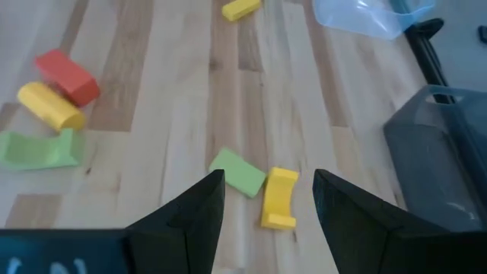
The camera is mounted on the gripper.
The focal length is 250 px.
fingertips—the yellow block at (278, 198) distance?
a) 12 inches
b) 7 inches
b
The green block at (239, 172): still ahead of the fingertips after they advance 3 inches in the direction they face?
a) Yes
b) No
a
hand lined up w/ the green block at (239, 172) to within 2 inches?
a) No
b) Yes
a
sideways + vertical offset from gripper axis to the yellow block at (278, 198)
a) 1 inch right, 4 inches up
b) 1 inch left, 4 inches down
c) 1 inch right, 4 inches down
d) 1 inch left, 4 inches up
c
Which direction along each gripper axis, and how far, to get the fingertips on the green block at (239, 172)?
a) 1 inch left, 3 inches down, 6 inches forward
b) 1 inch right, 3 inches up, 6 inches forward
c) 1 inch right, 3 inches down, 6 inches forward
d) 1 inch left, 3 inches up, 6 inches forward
a
